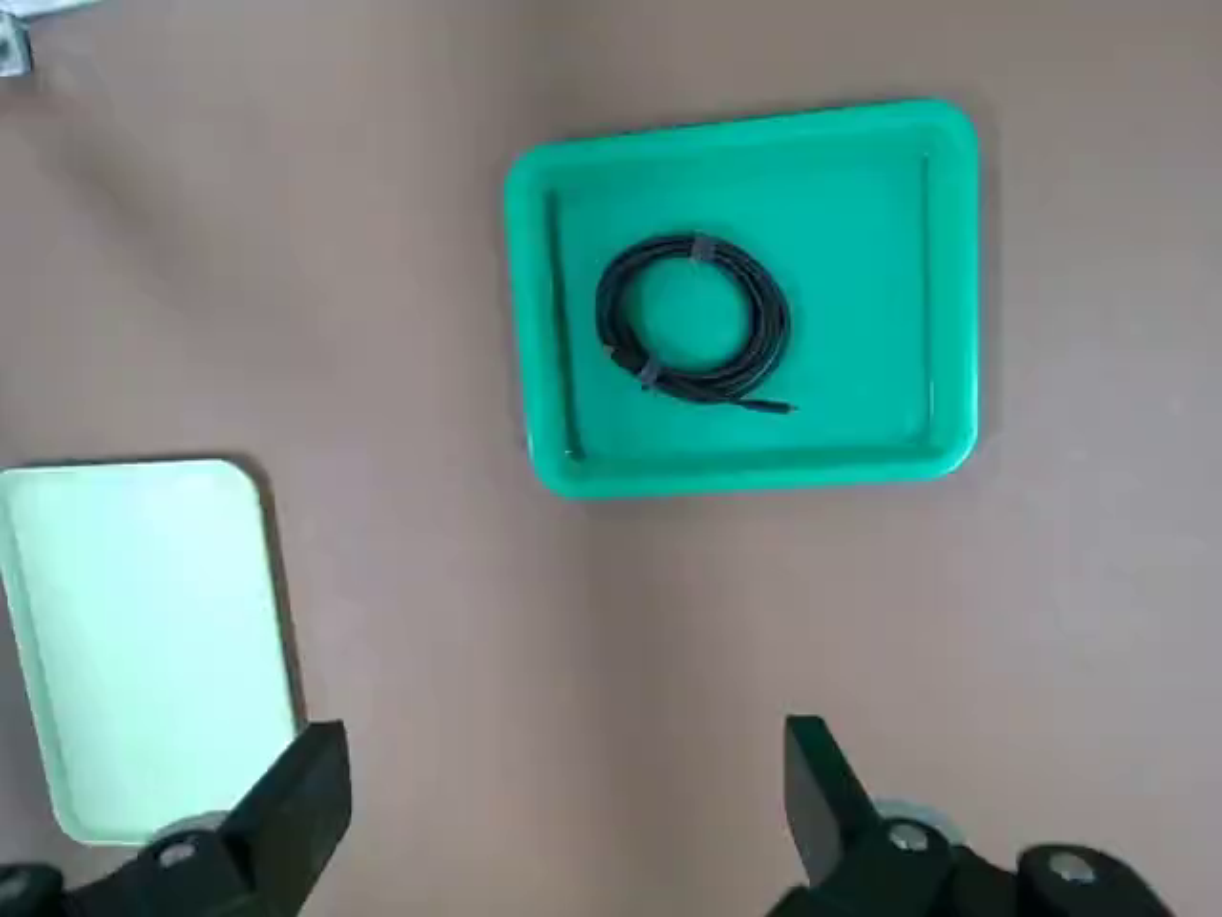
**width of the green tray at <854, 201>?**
33.9 cm

